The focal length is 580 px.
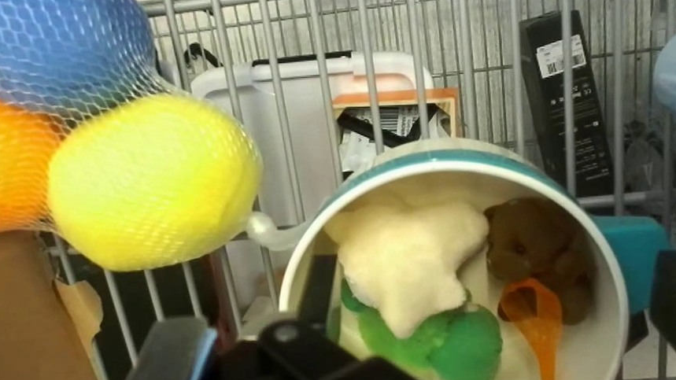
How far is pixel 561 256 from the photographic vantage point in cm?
21.2

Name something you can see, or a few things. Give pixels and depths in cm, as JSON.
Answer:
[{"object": "orange strip", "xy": [541, 327], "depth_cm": 22.1}, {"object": "star", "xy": [411, 261], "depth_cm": 22.4}, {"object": "brown toy", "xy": [540, 249], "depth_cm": 21.6}, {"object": "bowl", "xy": [587, 356], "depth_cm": 20.4}]

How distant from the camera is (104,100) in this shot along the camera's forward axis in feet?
0.73

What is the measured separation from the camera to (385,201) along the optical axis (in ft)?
0.75

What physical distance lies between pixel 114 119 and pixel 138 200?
3.2cm

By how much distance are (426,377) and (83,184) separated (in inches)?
6.01

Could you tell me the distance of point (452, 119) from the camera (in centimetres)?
59.1

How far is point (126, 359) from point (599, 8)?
0.75 metres

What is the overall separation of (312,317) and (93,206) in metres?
0.12

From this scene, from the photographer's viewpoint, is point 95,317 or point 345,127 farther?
point 345,127

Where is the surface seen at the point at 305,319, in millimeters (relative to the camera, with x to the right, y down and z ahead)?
(-7, 28, 124)

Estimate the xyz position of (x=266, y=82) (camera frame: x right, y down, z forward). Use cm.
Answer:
(-7.8, -12.0, 66.2)

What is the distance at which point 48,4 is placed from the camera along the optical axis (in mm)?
206

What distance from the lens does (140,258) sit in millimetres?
229

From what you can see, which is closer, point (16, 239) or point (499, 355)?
point (499, 355)

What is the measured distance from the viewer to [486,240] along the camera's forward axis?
0.24m

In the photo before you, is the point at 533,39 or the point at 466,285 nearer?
the point at 466,285

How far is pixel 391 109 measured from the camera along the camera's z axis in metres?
0.62
